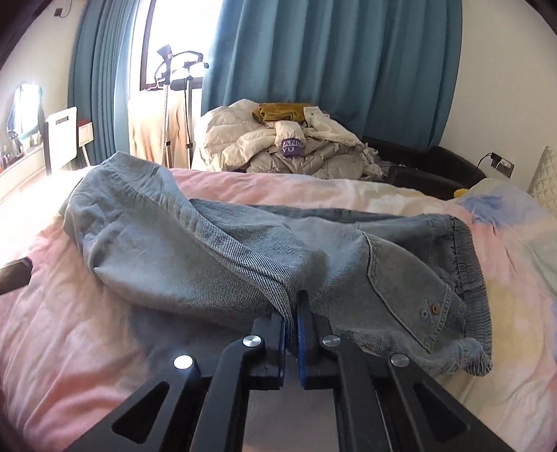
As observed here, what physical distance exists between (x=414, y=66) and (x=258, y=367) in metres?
1.773

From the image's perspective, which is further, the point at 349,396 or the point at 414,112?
the point at 414,112

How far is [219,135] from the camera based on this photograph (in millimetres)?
957

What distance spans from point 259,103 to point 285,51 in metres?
0.394

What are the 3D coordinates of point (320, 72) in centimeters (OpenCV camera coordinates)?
(24.2, -94.8, 111.9)

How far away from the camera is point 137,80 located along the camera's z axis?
1198mm

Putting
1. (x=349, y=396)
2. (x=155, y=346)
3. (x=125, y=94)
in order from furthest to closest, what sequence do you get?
(x=125, y=94), (x=155, y=346), (x=349, y=396)

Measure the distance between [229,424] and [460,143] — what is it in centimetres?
175.7

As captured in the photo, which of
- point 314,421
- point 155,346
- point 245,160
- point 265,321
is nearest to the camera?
point 265,321

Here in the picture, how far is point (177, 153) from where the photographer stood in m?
1.273

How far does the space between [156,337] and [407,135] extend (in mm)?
1770

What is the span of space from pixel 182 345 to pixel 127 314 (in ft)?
0.297

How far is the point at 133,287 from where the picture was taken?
199 mm

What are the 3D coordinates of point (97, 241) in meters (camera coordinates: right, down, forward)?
(-0.267, 0.018, 0.247)

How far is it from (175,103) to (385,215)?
130.4 cm

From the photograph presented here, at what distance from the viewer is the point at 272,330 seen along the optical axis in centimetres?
8.9

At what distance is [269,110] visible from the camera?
3.179ft

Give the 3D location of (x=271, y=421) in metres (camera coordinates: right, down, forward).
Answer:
(-0.009, 0.181, 0.148)

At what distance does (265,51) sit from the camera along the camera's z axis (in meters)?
1.052

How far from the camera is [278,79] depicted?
1.183 meters

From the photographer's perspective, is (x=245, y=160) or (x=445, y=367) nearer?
(x=445, y=367)

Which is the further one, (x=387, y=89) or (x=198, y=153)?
(x=387, y=89)

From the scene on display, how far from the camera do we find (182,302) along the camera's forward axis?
6.79 inches
